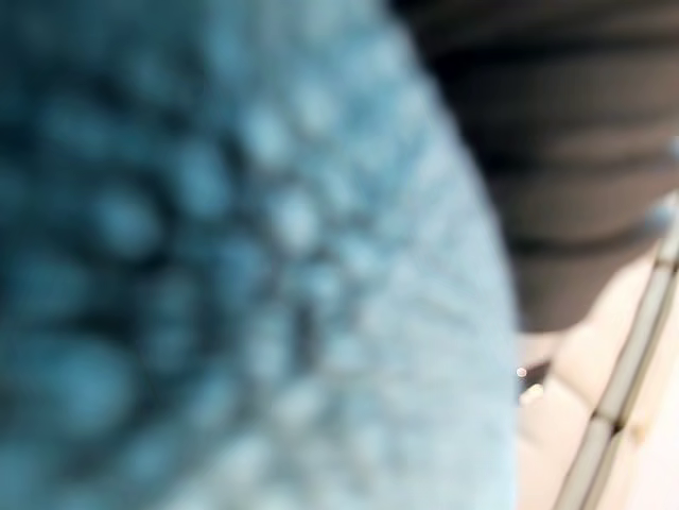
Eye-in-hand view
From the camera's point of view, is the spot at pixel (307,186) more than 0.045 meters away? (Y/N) Y.
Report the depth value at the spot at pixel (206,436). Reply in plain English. In this image, the depth of the spot at pixel (206,436) is roughly 0.048 meters.
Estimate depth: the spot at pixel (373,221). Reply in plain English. Looking through the camera, the spot at pixel (373,221) is about 0.075 meters away.
